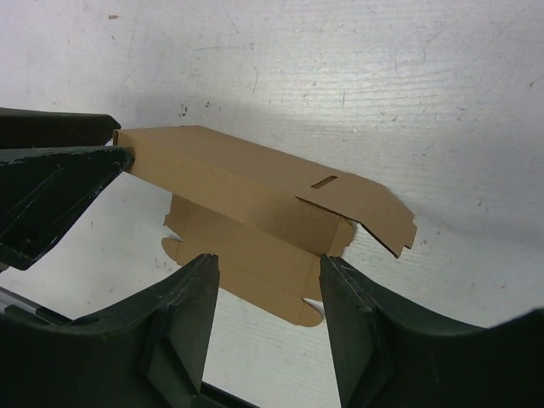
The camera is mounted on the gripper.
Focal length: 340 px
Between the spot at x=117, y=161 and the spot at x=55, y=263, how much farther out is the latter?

Approximately 22 cm.

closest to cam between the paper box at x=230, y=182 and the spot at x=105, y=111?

The paper box at x=230, y=182.

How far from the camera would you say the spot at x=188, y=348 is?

Approximately 9 cm.

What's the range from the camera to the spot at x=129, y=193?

Approximately 33 cm.

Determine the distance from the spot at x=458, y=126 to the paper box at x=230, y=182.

Approximately 14 cm.

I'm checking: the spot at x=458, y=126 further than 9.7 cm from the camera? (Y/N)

Y.

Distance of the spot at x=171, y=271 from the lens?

Approximately 33 cm.

